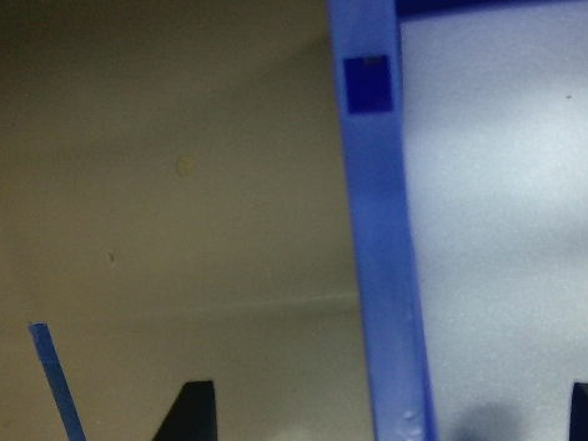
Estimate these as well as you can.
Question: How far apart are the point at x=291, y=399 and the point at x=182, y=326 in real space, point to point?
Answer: approximately 6.2 centimeters

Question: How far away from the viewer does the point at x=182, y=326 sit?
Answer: approximately 27.5 centimeters

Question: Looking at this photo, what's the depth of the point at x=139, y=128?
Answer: approximately 24.9 centimeters

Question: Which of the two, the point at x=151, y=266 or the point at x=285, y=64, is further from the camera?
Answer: the point at x=151, y=266

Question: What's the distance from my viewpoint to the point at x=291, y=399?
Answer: approximately 27.8 centimeters

